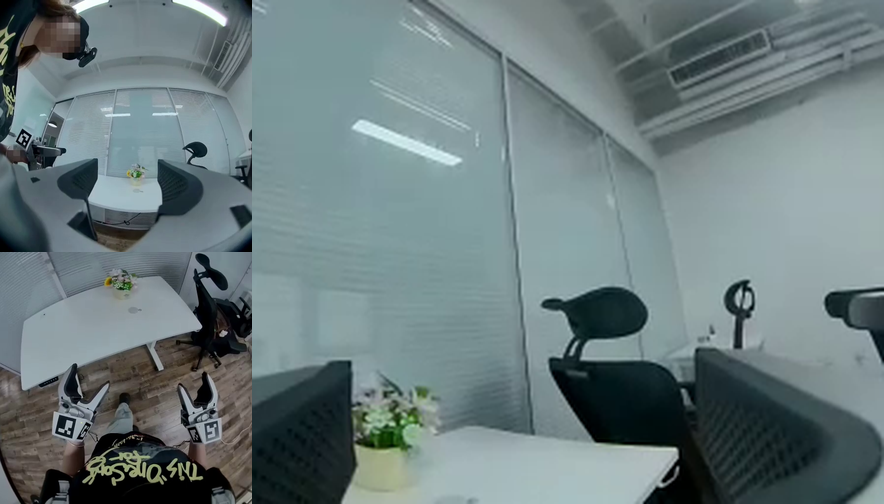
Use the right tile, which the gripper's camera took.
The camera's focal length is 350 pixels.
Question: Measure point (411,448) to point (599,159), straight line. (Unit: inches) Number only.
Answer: 80.6

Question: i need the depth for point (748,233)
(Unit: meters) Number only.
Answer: 3.010

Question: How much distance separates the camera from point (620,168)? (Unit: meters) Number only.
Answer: 2.613

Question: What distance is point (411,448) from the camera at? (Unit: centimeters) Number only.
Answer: 54.2

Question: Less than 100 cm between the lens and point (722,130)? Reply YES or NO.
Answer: NO.

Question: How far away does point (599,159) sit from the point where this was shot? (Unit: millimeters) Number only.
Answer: 2297

